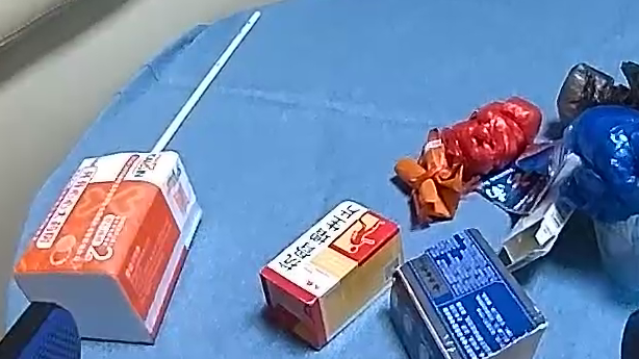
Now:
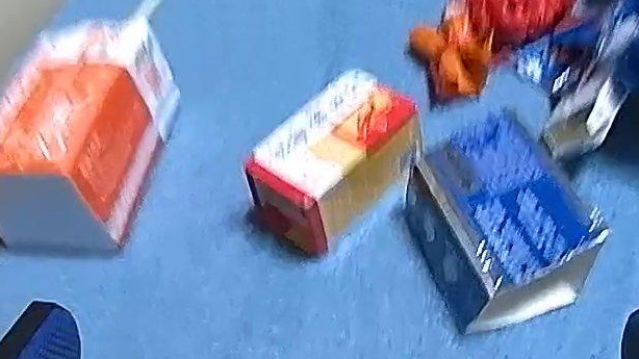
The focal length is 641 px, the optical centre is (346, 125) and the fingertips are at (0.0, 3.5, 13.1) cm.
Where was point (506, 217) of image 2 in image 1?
[467, 313]
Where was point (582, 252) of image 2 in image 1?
[525, 339]
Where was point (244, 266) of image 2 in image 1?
[258, 355]
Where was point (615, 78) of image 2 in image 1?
[560, 201]
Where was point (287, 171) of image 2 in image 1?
[294, 277]
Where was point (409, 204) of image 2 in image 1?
[392, 305]
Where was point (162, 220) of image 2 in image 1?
[189, 316]
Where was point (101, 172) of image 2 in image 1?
[141, 275]
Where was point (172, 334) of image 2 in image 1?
out of view
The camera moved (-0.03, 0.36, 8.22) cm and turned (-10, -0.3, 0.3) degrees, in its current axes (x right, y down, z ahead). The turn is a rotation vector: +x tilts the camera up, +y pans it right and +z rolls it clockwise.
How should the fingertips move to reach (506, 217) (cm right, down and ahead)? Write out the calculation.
Match in image 1: (467, 313)
Lens distortion: small
Without the rotation = (467, 313) rotated by (10, 0.3, -0.3) degrees = (467, 196)
Shift in x = 467 - 506 = -39 px
Pixels from centre = 467 - 346 = 121 px
Depth = (focal length * move right - pixels from centre * move ahead) / shift = (641 * (-0.03) - 121 * 8.22) / (-39) = (-19.23 - 994.62) / (-39) = -1013.85 / (-39) = 26.0 cm
Right of the camera ~ 6.7 cm
Down from the camera ~ 3.8 cm
Offset = (right, down, depth) - fingertips = (6.7, 3.8, 26.0) - (0.0, 3.5, 13.1) = (6.7, 0.3, 12.9) cm
Would the fingertips close on that exact spot? no
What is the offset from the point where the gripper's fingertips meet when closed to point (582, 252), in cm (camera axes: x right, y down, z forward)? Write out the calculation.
Match in image 1: (525, 339)
Lens distortion: large, but it has little effect on this depth
Without the rotation = (525, 339) rotated by (10, 0.3, -0.3) degrees = (522, 220)
Shift in x = 522 - 582 = -60 px
Pixels from centre = 522 - 346 = 176 px
Depth = (focal length * move right - pixels from centre * move ahead) / shift = (641 * (-0.03) - 176 * 8.22) / (-60) = (-19.23 - 1446.72) / (-60) = -1465.95 / (-60) = 24.4 cm
Right of the camera ~ 9.6 cm
Down from the camera ~ 5.1 cm
Offset = (right, down, depth) - fingertips = (9.6, 5.1, 24.4) - (0.0, 3.5, 13.1) = (9.6, 1.6, 11.3) cm
Would the fingertips close on that exact spot? no
